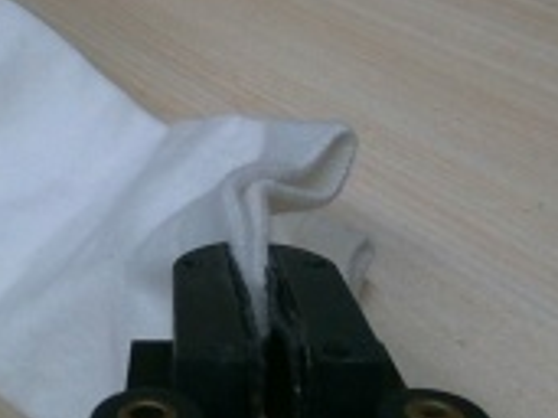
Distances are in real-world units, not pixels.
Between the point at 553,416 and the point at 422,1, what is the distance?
12.7cm

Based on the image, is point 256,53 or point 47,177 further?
point 256,53

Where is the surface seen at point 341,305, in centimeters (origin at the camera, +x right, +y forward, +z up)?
(0.7, 8.6, -1.2)

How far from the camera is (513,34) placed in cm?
21.2

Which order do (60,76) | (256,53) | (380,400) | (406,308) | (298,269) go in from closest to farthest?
1. (380,400)
2. (298,269)
3. (406,308)
4. (60,76)
5. (256,53)

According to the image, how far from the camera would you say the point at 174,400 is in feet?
0.233

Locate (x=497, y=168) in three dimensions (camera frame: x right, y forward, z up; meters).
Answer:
(0.054, 0.188, 0.010)

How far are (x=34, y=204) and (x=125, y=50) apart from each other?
7.2 centimetres

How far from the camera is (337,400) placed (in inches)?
2.92

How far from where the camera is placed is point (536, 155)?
0.621 ft

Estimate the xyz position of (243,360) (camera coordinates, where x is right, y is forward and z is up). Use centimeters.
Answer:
(-0.4, 7.6, -1.6)

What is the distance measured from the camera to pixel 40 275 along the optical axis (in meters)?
0.161

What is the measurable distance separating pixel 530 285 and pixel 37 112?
0.133m

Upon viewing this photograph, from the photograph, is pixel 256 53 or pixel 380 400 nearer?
pixel 380 400

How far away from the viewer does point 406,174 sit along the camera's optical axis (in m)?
0.190

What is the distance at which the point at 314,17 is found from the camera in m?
0.225

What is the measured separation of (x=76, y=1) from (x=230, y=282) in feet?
0.600

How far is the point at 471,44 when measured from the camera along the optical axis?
0.212m

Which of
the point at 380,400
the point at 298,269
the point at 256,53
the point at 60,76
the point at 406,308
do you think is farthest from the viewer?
the point at 256,53

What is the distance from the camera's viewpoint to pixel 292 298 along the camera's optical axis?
8.8 cm

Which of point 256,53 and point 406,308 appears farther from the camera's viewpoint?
point 256,53

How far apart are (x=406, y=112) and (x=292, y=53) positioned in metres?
0.040
